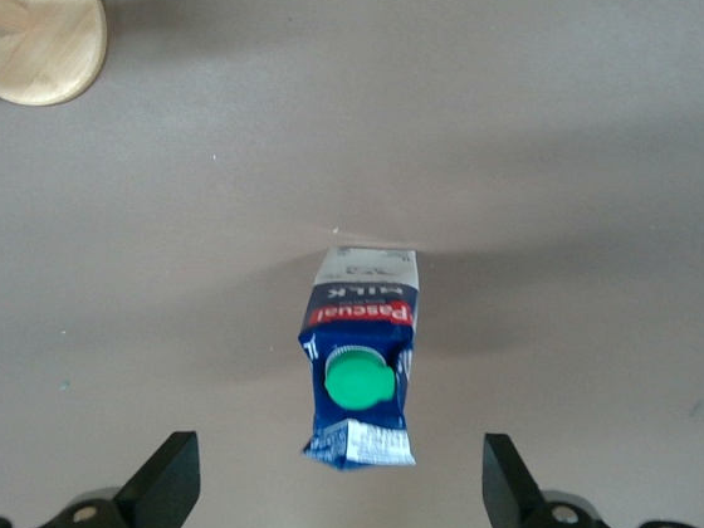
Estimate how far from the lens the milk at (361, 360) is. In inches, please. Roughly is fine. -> It's 10 inches away.
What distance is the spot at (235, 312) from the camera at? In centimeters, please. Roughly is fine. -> The depth is 46 centimeters.
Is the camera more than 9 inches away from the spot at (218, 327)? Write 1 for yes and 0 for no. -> 1
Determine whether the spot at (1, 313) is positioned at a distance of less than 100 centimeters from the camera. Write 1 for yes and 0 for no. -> 1
